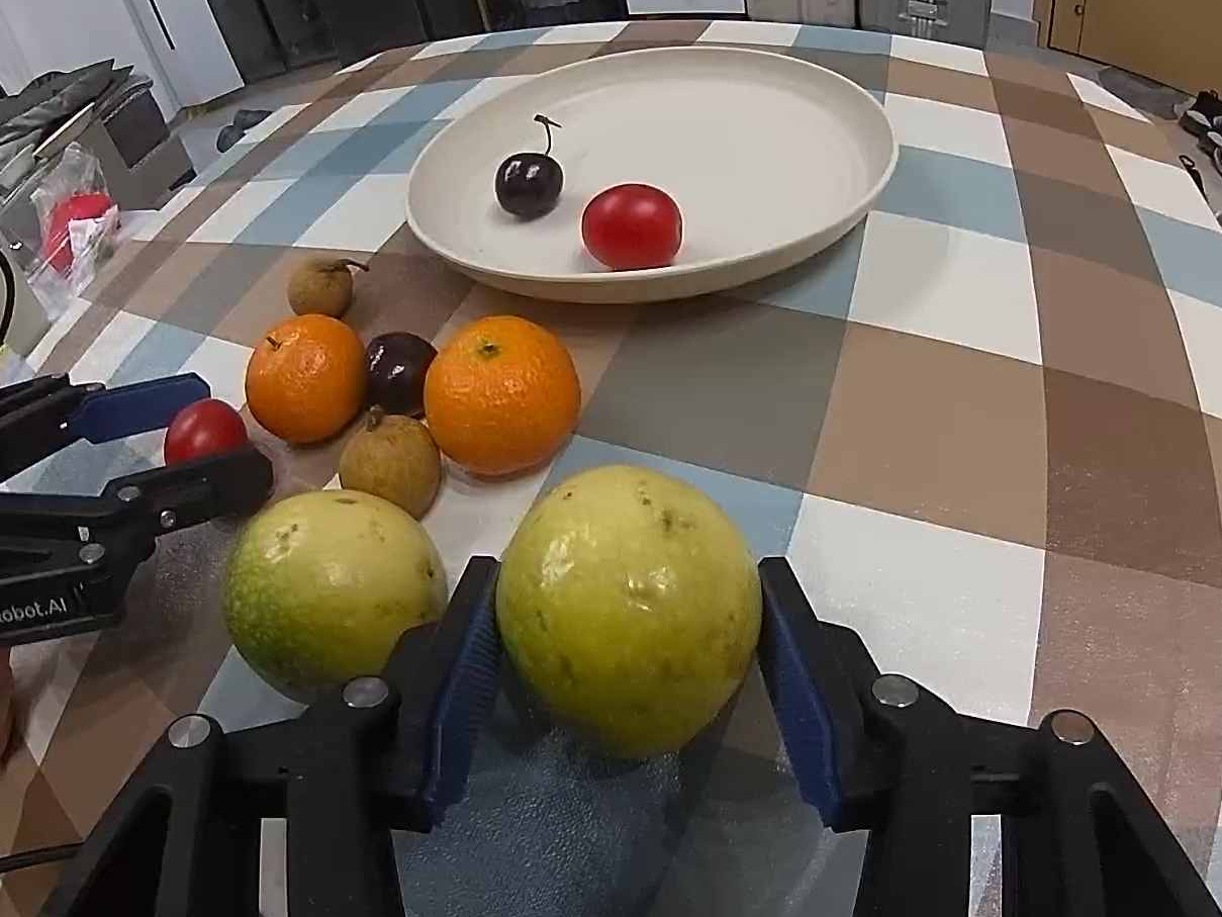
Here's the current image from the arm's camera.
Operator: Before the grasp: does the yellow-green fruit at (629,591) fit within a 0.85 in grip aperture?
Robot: No
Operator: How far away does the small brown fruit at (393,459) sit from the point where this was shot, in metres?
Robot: About 0.157 m
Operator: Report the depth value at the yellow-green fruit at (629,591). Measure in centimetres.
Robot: About 9.1 cm
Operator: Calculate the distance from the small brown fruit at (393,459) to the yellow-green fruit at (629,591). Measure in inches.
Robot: About 3.6 in
